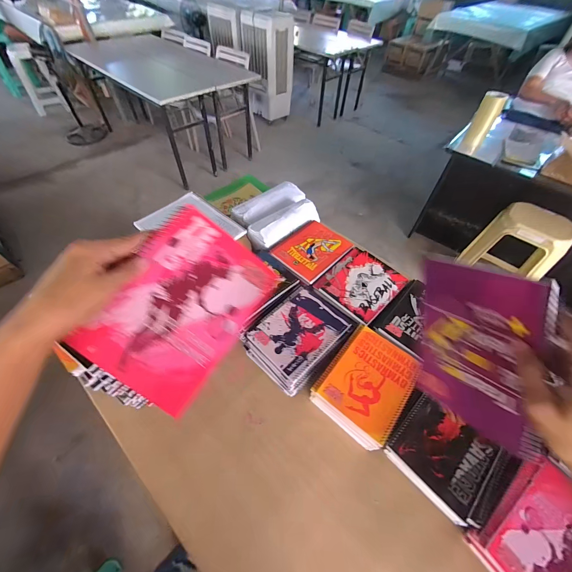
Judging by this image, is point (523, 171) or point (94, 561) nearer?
point (94, 561)

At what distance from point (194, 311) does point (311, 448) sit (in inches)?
16.72

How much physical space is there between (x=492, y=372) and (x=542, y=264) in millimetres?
1780

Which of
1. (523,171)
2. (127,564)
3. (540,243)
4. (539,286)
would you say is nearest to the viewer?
(539,286)

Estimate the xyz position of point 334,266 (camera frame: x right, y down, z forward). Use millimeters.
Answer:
(136, -54, 758)

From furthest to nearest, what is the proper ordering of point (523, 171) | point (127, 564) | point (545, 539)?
point (523, 171) → point (127, 564) → point (545, 539)

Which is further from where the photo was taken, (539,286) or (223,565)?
(223,565)

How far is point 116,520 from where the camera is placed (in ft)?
3.78

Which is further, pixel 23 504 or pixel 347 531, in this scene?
pixel 23 504

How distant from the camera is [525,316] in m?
0.24

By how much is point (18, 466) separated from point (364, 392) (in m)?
1.52

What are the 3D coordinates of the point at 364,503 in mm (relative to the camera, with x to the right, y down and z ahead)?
(151, 417, 518)

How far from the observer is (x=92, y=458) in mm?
1218

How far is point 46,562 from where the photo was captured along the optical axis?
1082 mm

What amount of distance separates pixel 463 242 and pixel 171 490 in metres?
2.53

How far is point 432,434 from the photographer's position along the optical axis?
50.9 centimetres

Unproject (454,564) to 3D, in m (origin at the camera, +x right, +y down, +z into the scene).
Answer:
(0.299, 0.495, 0.479)

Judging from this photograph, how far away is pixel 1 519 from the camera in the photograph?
1.09m

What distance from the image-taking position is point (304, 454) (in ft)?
1.80

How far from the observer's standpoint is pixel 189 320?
0.978 ft

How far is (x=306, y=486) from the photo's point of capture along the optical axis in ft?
1.71

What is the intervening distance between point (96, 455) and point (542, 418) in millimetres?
1608

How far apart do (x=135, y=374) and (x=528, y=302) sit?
14.50 inches
